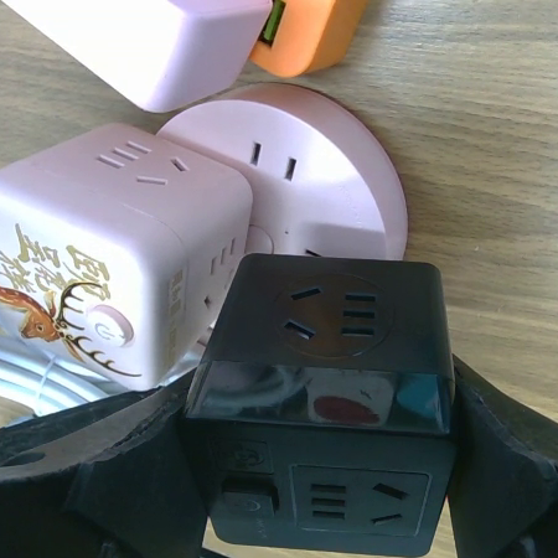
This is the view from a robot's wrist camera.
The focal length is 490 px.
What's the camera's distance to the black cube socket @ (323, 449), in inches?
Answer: 4.1 inches
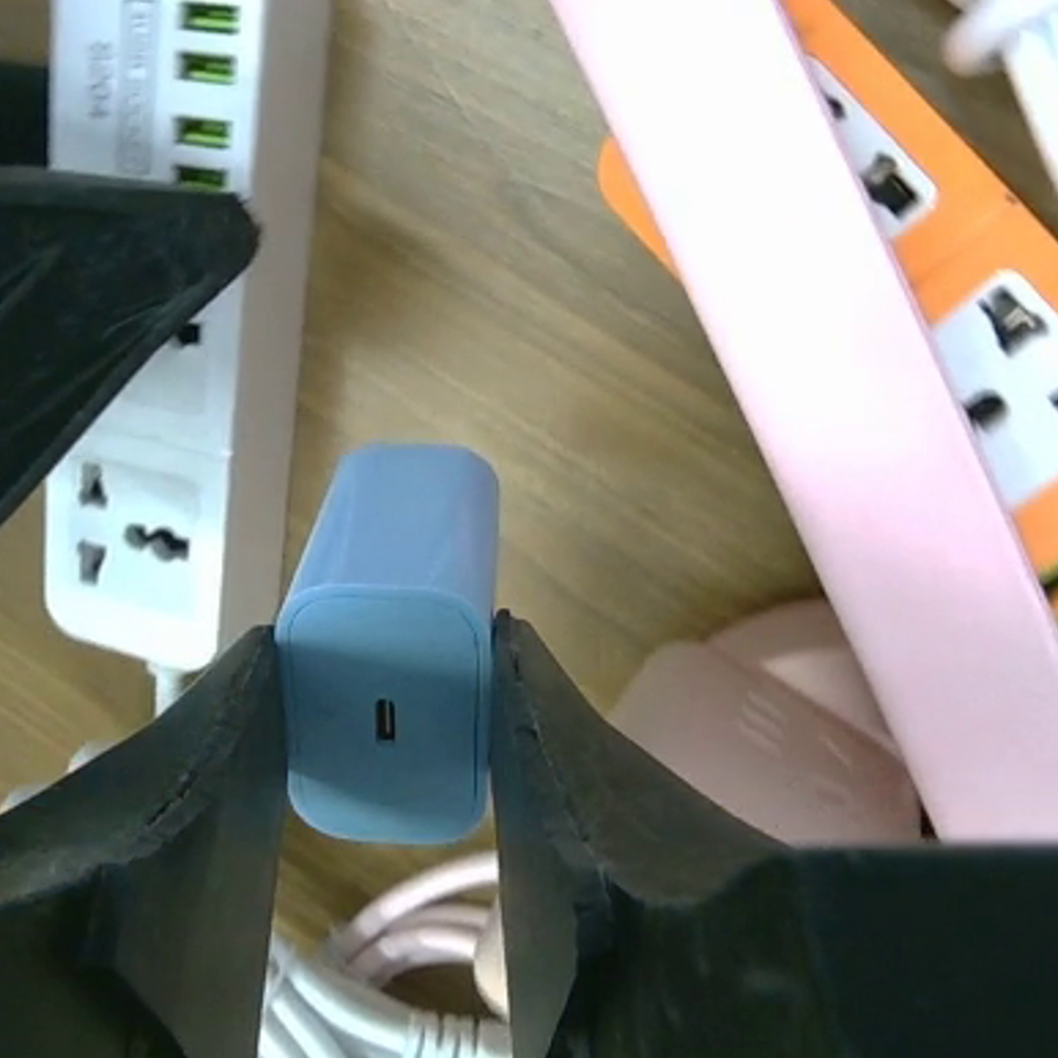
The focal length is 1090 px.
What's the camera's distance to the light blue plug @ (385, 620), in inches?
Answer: 5.2 inches
